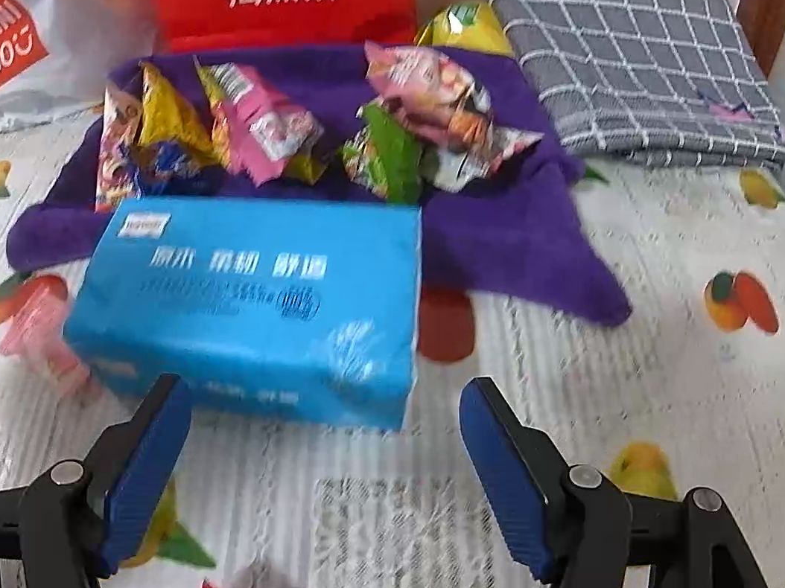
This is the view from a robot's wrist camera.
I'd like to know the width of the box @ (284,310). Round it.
To grasp the box @ (284,310), the gripper must open about 4 inches.
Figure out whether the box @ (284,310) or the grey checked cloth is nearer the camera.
The nearer to the camera, of the grey checked cloth and the box @ (284,310), is the box.
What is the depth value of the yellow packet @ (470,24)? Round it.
Looking through the camera, the yellow packet @ (470,24) is about 14 inches away.
